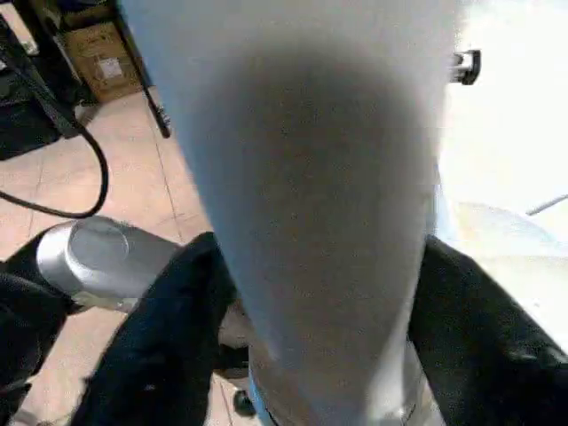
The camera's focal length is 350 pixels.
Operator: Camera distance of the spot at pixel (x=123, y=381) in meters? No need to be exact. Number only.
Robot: 0.06
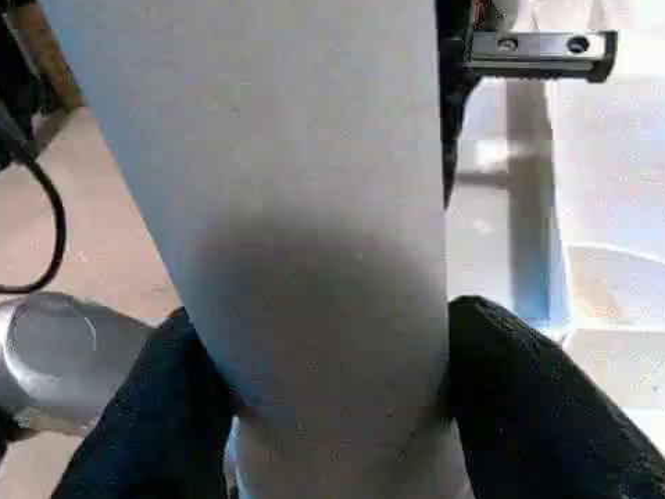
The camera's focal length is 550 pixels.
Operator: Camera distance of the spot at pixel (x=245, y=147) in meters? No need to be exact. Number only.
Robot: 0.06
